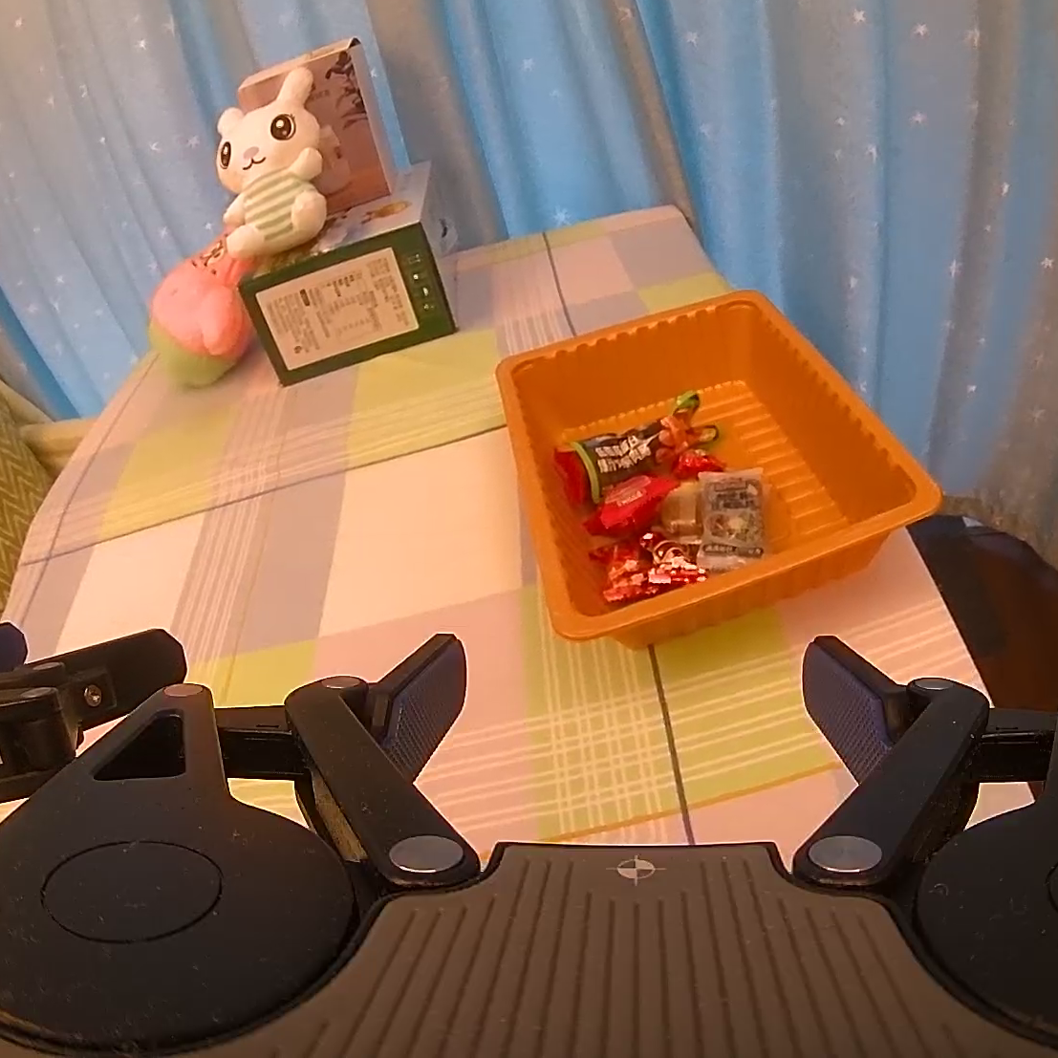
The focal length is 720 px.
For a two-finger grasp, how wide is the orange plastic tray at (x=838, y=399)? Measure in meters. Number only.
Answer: 0.220
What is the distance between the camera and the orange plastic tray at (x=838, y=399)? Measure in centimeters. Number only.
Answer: 44.4
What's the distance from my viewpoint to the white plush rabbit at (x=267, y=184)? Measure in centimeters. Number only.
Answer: 61.4
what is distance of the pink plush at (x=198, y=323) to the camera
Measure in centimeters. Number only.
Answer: 68.9
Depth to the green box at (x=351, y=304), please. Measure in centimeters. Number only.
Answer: 67.3
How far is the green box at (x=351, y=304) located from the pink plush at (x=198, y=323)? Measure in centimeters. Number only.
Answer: 20.3
